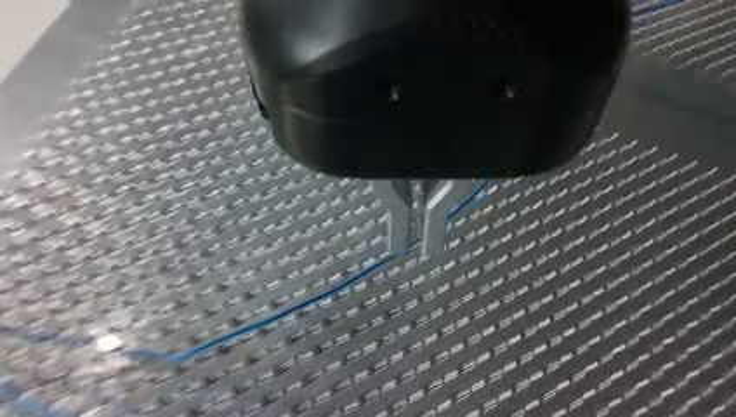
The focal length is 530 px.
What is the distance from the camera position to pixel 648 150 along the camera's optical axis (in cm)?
49.3

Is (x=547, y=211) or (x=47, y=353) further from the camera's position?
(x=547, y=211)

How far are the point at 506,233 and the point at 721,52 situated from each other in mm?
365

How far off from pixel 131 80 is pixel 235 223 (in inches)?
6.33

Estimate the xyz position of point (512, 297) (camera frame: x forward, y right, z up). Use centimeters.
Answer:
(40.0, 10.5, -5.5)

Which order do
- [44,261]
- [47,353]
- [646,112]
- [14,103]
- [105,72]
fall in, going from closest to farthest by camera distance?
[47,353], [44,261], [14,103], [105,72], [646,112]

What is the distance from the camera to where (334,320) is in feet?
1.209

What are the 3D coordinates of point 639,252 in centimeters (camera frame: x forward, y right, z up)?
(43.9, 22.0, -2.3)

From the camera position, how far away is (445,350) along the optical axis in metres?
0.372

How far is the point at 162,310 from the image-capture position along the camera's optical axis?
354 millimetres

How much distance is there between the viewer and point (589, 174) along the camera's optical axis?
46.9 centimetres

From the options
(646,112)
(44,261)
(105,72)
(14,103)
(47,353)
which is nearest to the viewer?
(47,353)

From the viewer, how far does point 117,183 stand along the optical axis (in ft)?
1.287

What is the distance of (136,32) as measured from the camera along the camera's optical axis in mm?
465

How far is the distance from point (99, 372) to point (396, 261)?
8.25 inches

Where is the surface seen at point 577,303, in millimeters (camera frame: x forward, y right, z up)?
(407, 156, -60)

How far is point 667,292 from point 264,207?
12.85 inches

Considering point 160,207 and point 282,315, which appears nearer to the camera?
point 282,315

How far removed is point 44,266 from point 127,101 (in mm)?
149

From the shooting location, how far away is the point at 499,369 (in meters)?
0.372

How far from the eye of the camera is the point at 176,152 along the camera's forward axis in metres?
0.413

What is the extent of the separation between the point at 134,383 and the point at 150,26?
312 millimetres

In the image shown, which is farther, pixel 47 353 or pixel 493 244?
pixel 493 244
